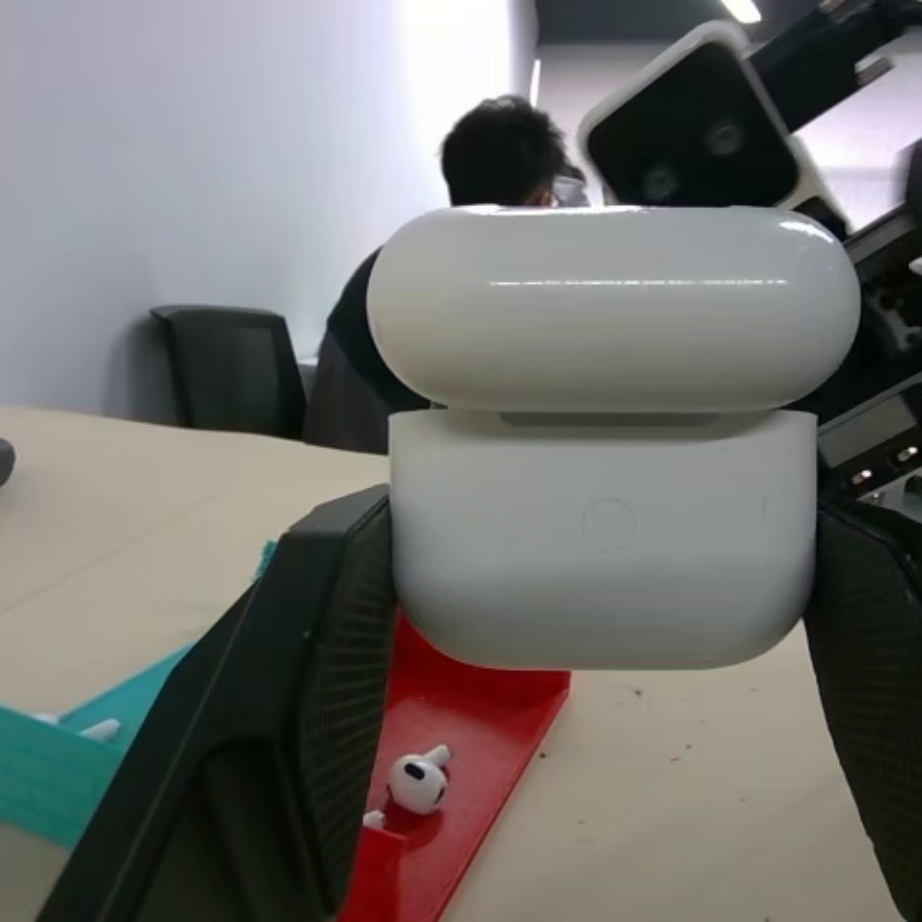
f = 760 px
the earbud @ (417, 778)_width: 1.9 cm.
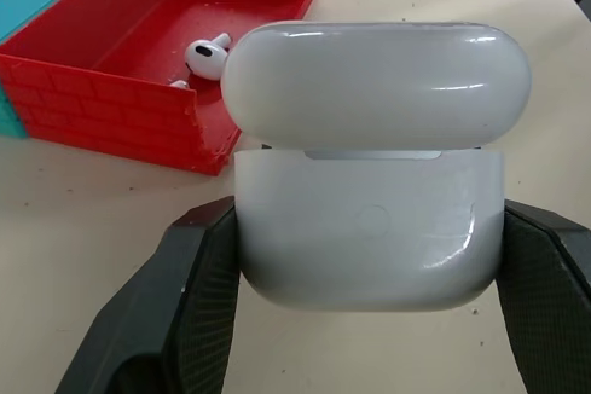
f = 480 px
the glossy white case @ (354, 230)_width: 2.8 cm.
